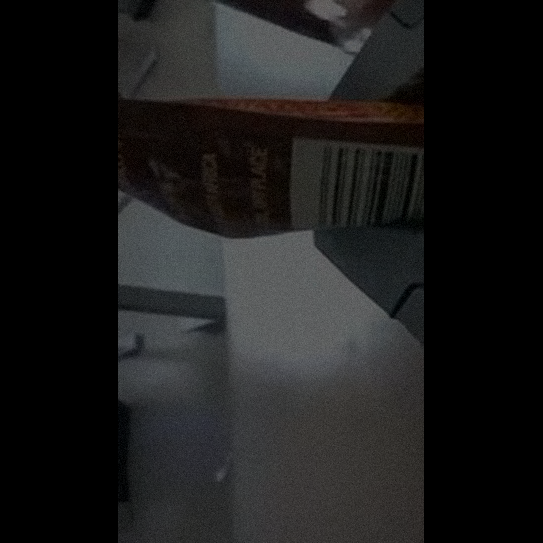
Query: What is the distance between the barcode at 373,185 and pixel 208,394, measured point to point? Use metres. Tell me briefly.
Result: I'd say 2.35 meters.
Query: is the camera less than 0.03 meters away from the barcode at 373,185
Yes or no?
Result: no
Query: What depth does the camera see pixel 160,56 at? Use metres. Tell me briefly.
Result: The depth is 3.38 meters.
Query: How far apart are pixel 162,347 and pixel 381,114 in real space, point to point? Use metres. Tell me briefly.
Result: Around 2.81 meters, point to point.
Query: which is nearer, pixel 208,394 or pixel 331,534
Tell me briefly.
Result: That would be pixel 331,534.
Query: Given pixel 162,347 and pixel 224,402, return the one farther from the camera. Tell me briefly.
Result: Pixel 162,347 is further.
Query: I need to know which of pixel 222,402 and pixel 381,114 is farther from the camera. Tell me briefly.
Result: Pixel 222,402, I'd say.
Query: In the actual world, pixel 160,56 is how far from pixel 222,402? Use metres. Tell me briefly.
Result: About 2.00 meters apart.
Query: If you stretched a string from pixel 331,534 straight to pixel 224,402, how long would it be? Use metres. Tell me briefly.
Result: My estimate is 1.93 meters.
